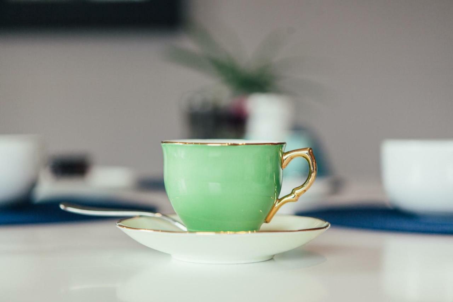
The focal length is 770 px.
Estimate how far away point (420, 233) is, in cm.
59.9
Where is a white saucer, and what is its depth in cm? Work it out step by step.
Position in the image: (225, 241)
Edge pixels: (118, 227), (328, 227)
Span in pixels = 328 − 118 = 210 px
Real span ≈ 12.9 cm
Depth = focal length × real span / span in pixels = 770 × 12.9 / 210 = 47.3 cm
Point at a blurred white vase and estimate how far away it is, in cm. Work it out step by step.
Position in the image: (268, 117)
Edge pixels: (257, 139), (280, 94)
Span in pixels = √((280 − 257)² + (139 − 94)²) = 51 px
Real span ≈ 8.6 cm
Depth = focal length × real span / span in pixels = 770 × 8.6 / 51 = 129.8 cm
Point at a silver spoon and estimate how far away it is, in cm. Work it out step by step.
Position in the image: (116, 213)
Edge pixels: (59, 206), (187, 227)
Span in pixels = √((187 − 59)² + (227 − 206)²) = 130 px
Real span ≈ 9.3 cm
Depth = focal length × real span / span in pixels = 770 × 9.3 / 130 = 55.1 cm
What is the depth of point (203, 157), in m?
0.510
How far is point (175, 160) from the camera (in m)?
0.522
